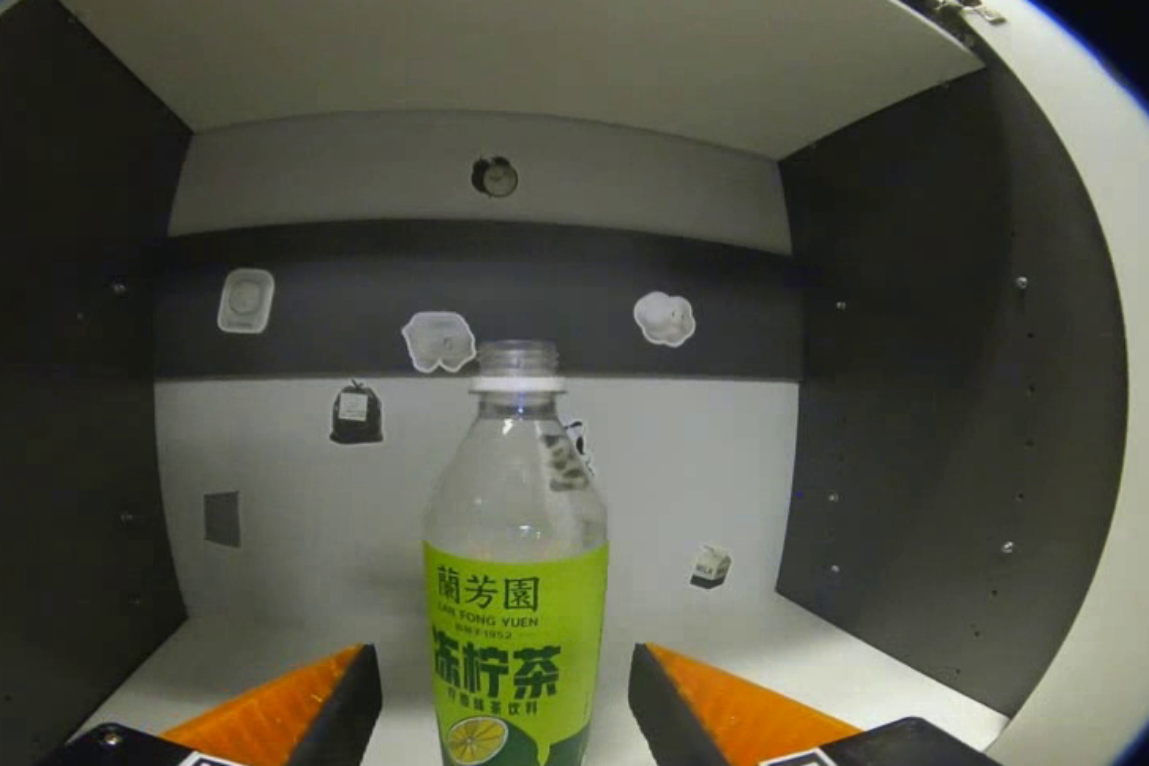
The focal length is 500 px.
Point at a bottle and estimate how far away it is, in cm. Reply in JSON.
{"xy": [516, 507], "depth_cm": 13.6}
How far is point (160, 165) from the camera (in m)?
0.238
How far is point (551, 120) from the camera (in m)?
0.311
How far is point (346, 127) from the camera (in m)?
0.289
